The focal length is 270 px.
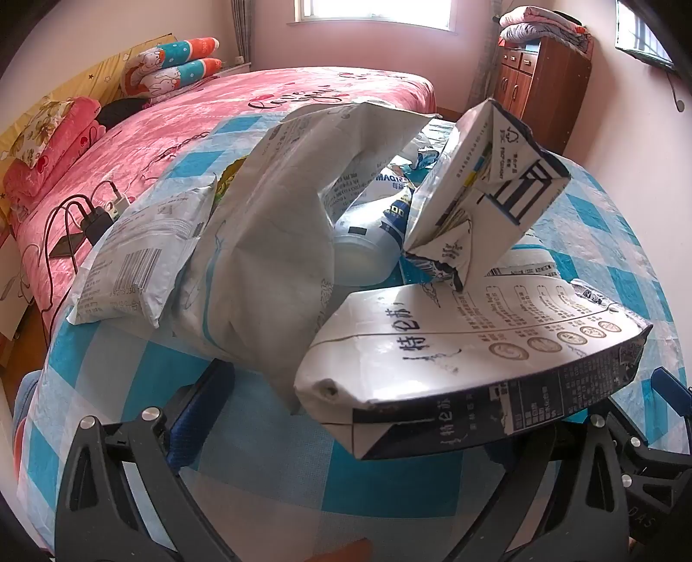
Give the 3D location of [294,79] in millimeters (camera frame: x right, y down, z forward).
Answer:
(-215, -922, 932)

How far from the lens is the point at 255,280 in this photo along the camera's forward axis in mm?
77

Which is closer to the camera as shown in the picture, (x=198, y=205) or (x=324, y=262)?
(x=324, y=262)

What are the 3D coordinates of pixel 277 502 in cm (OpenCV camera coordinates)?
(-2.7, 9.0, 7.8)

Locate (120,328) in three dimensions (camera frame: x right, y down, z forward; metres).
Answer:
(-0.142, 0.030, 0.123)

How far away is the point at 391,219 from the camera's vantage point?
0.12 meters

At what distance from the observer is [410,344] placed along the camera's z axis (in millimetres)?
69

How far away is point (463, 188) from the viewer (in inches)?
2.78

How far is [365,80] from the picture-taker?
860mm

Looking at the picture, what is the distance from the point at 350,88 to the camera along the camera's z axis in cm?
74.2

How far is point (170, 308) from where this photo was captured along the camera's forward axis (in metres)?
0.10

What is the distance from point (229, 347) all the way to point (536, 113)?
1546mm

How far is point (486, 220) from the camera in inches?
2.84

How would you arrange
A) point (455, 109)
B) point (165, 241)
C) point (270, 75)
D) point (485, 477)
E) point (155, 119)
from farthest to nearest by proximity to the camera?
point (455, 109) > point (270, 75) > point (155, 119) > point (165, 241) > point (485, 477)

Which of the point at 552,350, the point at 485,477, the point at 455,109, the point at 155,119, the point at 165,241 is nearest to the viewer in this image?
the point at 552,350

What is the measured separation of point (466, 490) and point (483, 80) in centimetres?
251.2

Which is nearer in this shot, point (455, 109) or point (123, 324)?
point (123, 324)

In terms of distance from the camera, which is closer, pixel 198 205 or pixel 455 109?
pixel 198 205

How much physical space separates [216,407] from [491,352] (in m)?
0.10

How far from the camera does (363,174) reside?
94 mm

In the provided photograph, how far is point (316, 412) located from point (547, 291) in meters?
0.10

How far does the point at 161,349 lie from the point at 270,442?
0.258 feet

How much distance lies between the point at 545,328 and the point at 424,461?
71mm
